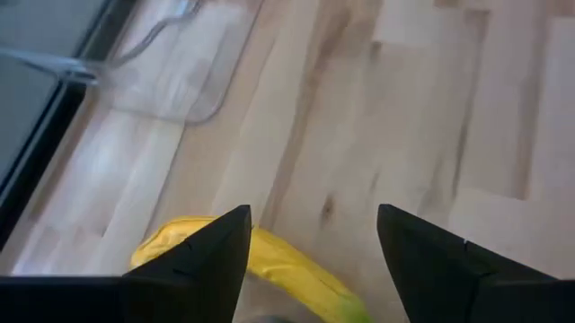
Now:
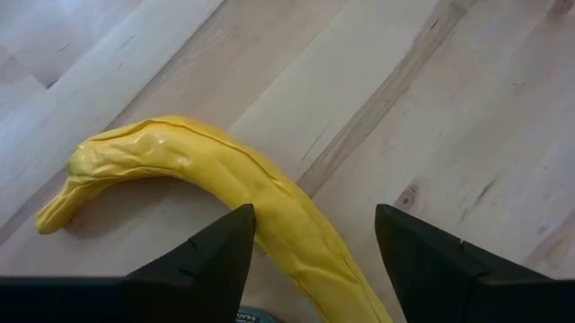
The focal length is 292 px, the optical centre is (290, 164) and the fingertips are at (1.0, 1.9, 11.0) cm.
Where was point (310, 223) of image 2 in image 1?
[265, 244]
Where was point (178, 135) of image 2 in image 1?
[178, 228]
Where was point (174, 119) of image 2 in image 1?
[177, 218]
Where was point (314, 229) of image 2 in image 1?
[268, 246]
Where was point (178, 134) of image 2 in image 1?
[178, 227]
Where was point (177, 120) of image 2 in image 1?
[179, 218]
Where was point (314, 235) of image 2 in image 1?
[269, 249]
